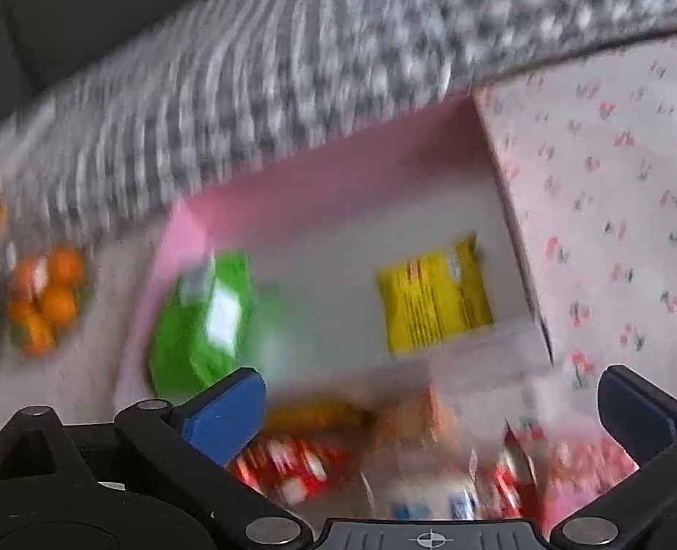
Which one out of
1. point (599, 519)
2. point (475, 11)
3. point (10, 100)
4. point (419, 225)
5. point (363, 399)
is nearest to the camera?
point (599, 519)

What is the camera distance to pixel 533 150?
347 millimetres

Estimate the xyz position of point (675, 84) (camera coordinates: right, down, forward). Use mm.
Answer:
(241, -138, 319)

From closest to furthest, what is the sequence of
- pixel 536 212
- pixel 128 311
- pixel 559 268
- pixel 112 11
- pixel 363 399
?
pixel 363 399, pixel 559 268, pixel 536 212, pixel 128 311, pixel 112 11

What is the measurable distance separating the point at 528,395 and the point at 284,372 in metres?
0.15

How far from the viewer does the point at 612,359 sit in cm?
23.4

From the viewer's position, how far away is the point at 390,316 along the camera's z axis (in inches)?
11.16

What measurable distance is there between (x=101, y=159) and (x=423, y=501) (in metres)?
0.48

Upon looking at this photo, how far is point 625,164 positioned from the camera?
0.30m

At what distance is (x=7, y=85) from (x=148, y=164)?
0.78 metres

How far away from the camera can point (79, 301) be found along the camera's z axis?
1.584ft

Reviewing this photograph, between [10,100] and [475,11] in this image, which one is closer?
[475,11]

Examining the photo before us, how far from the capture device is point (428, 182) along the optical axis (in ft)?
1.22

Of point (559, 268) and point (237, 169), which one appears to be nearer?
point (559, 268)

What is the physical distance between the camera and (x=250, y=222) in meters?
0.44

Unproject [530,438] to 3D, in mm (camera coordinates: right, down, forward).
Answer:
(86, 77, 230)

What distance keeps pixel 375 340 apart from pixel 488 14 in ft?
0.91

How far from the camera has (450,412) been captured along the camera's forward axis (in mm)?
238

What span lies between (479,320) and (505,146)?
0.16m

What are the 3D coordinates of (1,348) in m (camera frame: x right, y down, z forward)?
(-0.399, 0.090, 0.543)

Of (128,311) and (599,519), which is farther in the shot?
(128,311)

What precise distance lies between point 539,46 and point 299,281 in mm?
254

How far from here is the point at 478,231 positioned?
32.3cm
